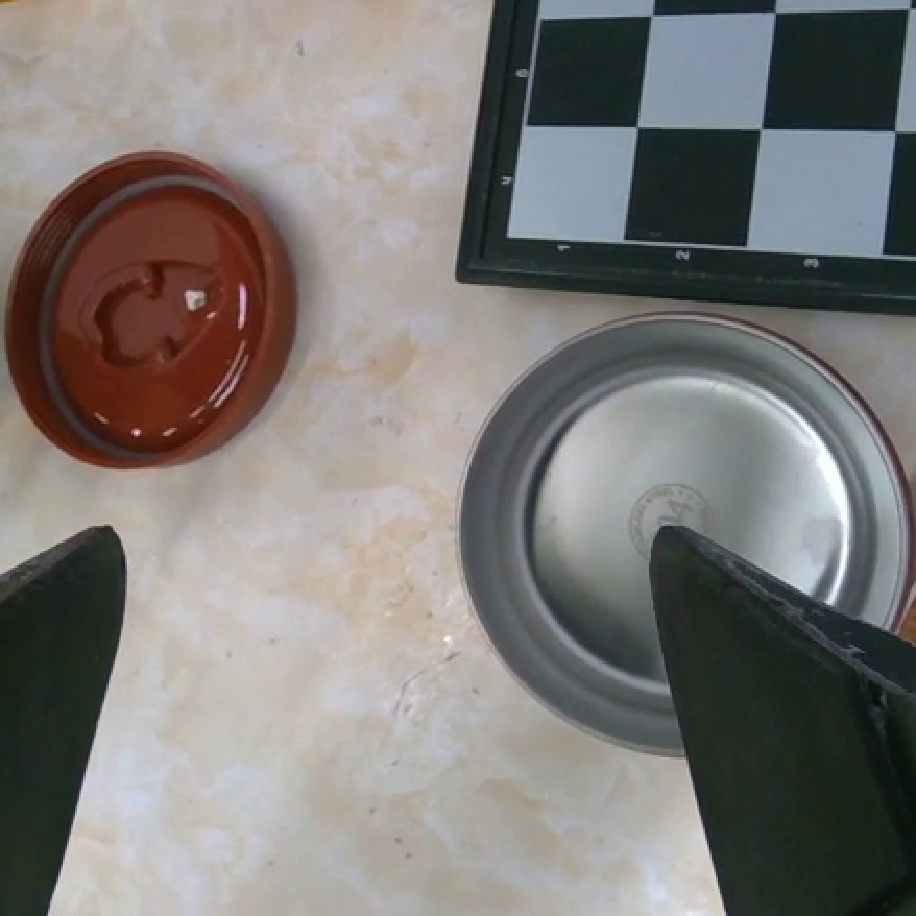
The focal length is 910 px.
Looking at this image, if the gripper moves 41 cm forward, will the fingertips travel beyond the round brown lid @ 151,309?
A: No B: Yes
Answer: B
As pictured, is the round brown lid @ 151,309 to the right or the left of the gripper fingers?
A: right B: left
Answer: B
